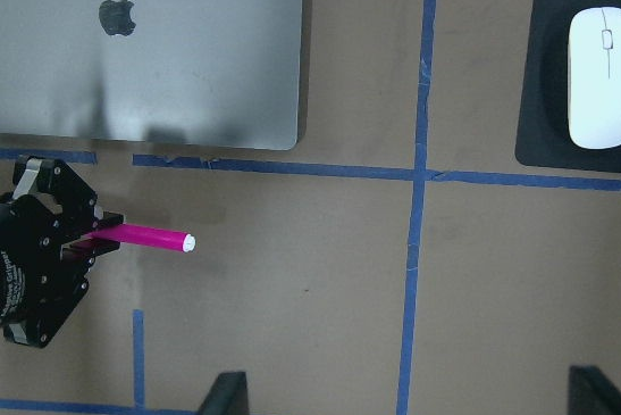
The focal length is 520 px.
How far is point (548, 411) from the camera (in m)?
0.49
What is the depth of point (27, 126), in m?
0.45
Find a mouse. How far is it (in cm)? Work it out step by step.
Location: (604, 36)
Edge pixels: (605, 7), (605, 148)
Size in the image = 148 - 7 = 141 px
Actual size ≈ 11.2 cm
Depth = focal length × actual size / size in the image = 520 × 11.2 / 141 = 41.3 cm
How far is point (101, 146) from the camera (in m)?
0.46
